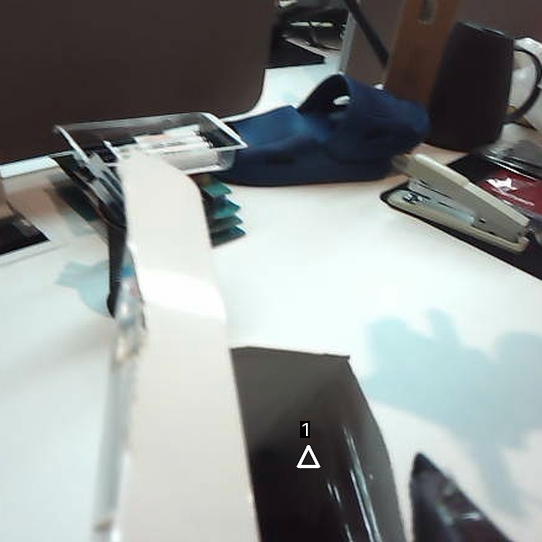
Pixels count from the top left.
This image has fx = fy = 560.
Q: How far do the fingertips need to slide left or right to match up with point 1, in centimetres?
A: right: 3.0 centimetres
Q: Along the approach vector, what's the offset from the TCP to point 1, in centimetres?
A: 7.5 centimetres
